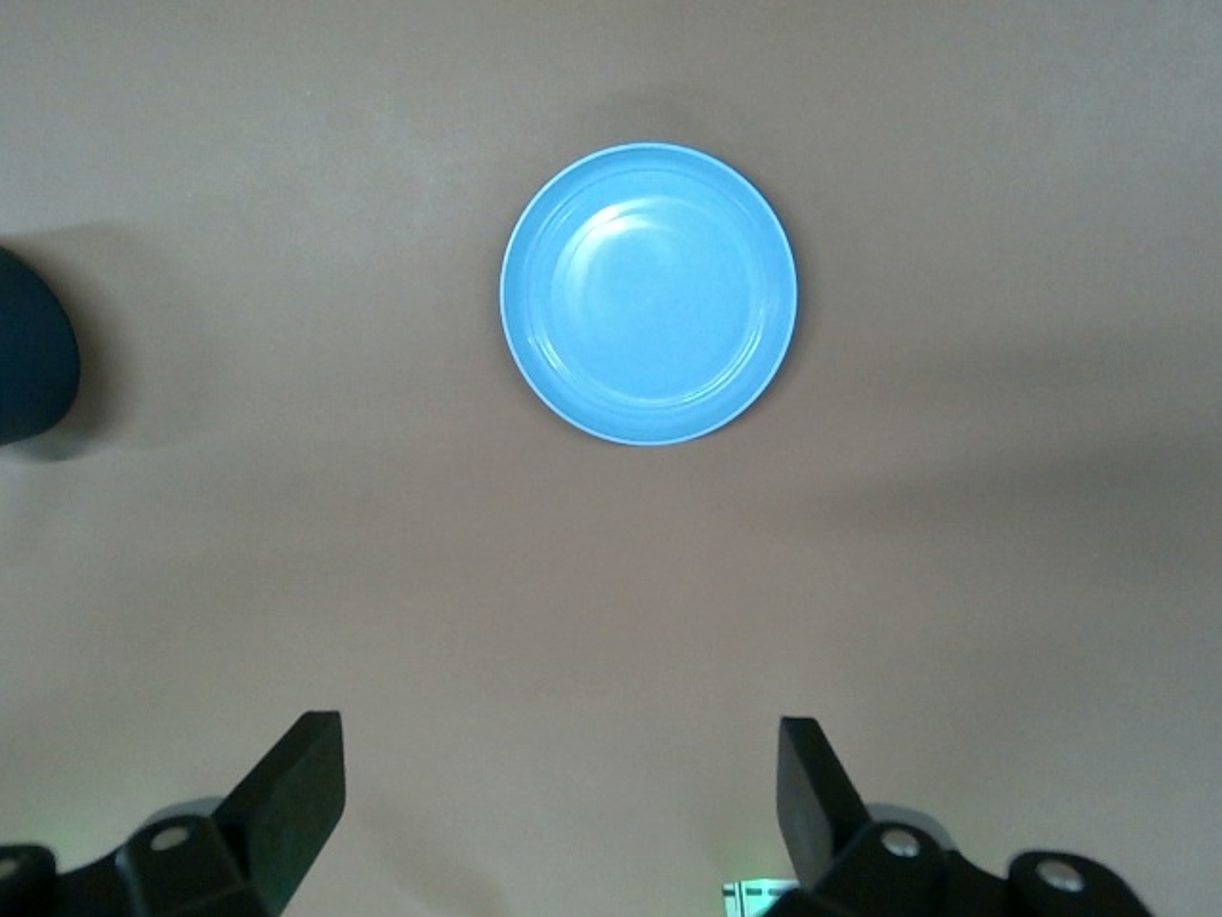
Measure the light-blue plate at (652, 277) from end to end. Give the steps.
Real size ~ 19.9 cm
Opposite edges: (648, 144), (648, 444)
Apparent size = 444 - 144 = 300 px
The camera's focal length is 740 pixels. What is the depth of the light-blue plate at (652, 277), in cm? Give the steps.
Depth = focal length * real size / apparent size = 740 * 19.9 / 300 = 49.1 cm
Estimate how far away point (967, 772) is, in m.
0.590
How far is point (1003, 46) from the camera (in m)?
0.442
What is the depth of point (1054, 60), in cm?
44.0
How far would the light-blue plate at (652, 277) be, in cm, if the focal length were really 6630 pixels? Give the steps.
Depth = focal length * real size / apparent size = 6630 * 19.9 / 300 = 439.8 cm
